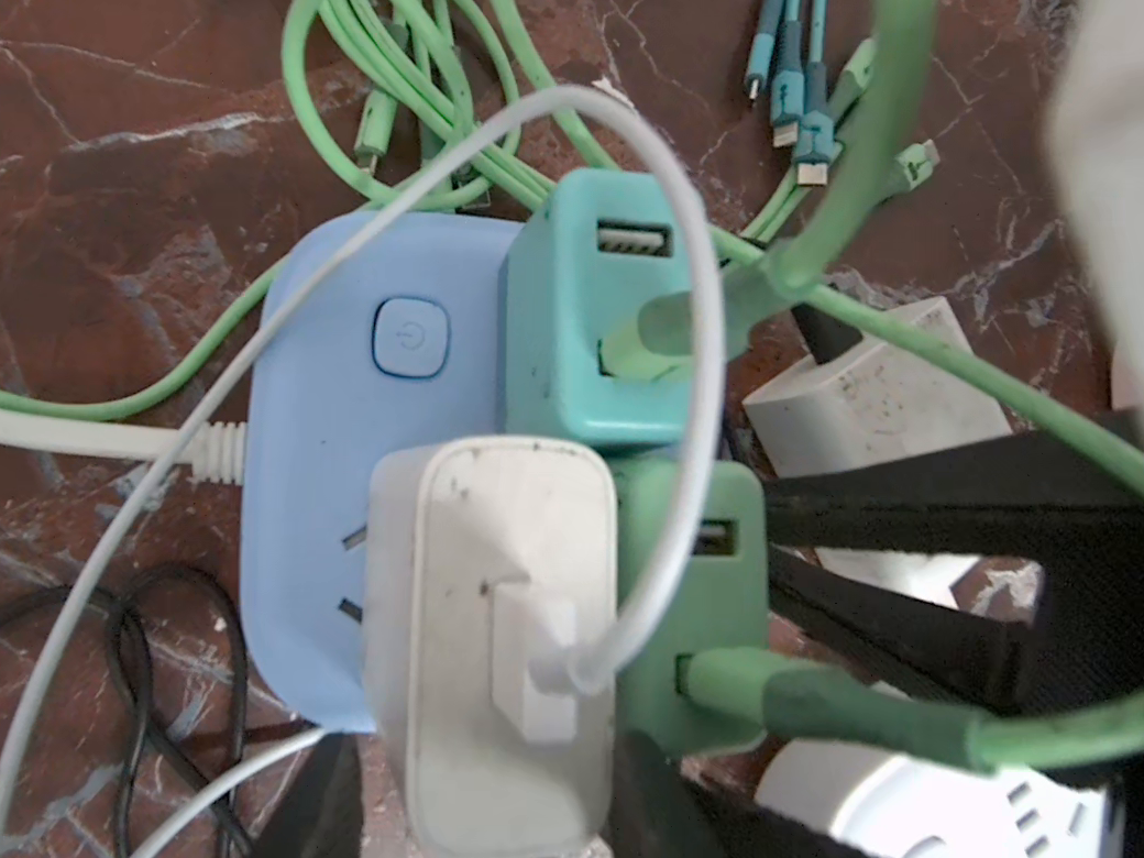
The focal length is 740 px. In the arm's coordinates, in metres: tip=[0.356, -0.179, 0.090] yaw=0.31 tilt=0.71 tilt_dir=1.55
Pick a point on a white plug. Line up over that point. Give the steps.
White plug: at (487, 613)
Where the gripper would land: (481, 783)
Error right in the image ≈ -0.002 m
Error up in the image ≈ 0.021 m
Image right, in the arm's axes = (cos(yaw), sin(yaw)) = (cos(0.31), sin(0.31)) = (0.952, 0.305)
Image up, in the arm's axes = (-sin(yaw), cos(yaw)) = (-0.305, 0.952)
Move = error right · image right + error up · image up = -0.002 · (0.952, 0.305) + 0.021 · (-0.305, 0.952) = (-0.008, 0.019) m
Target = tip + move = (0.356, -0.179) + (-0.008, 0.019) = (0.348, -0.160) m
Length of the move = √((-0.008)² + 0.019²) = 0.021 m
Lined up already (within 0.02 m)? 0.021 ≥ 0.02, so no
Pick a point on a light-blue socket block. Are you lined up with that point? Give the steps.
Light-blue socket block: at (317, 499)
Where the gripper would land: (481, 783)
Error right in the image ≈ -0.019 m
Error up in the image ≈ 0.033 m
Image right, in the arm's axes = (cos(yaw), sin(yaw)) = (cos(0.31), sin(0.31)) = (0.952, 0.305)
Image up, in the arm's axes = (-sin(yaw), cos(yaw)) = (-0.305, 0.952)
Move = error right · image right + error up · image up = -0.019 · (0.952, 0.305) + 0.033 · (-0.305, 0.952) = (-0.028, 0.026) m
Target = tip + move = (0.356, -0.179) + (-0.028, 0.026) = (0.328, -0.153) m
Length of the move = √((-0.028)² + 0.026²) = 0.038 m
Lined up (within 0.02 m)? 0.038 ≥ 0.02, so no
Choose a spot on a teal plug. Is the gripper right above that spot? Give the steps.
Teal plug: at (578, 338)
Where the gripper would land: (481, 783)
Error right in the image ≈ 0.014 m
Error up in the image ≈ 0.054 m
Image right, in the arm's axes = (cos(yaw), sin(yaw)) = (cos(0.31), sin(0.31)) = (0.952, 0.305)
Image up, in the arm's axes = (-sin(yaw), cos(yaw)) = (-0.305, 0.952)
Move = error right · image right + error up · image up = 0.014 · (0.952, 0.305) + 0.054 · (-0.305, 0.952) = (-0.003, 0.056) m
Target = tip + move = (0.356, -0.179) + (-0.003, 0.056) = (0.353, -0.123) m
Length of the move = √((-0.003)² + 0.056²) = 0.056 m
Lined up (within 0.02 m)? 0.056 ≥ 0.02, so no
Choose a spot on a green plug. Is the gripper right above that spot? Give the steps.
Green plug: at (693, 613)
Where the gripper would land: (481, 783)
Error right in the image ≈ 0.033 m
Error up in the image ≈ 0.018 m
Image right, in the arm's axes = (cos(yaw), sin(yaw)) = (cos(0.31), sin(0.31)) = (0.952, 0.305)
Image up, in the arm's axes = (-sin(yaw), cos(yaw)) = (-0.305, 0.952)
Move = error right · image right + error up · image up = 0.033 · (0.952, 0.305) + 0.018 · (-0.305, 0.952) = (0.026, 0.027) m
Target = tip + move = (0.356, -0.179) + (0.026, 0.027) = (0.382, -0.152) m
Length of the move = √(0.026² + 0.027²) = 0.037 m
Lined up (within 0.02 m)? 0.037 ≥ 0.02, so no
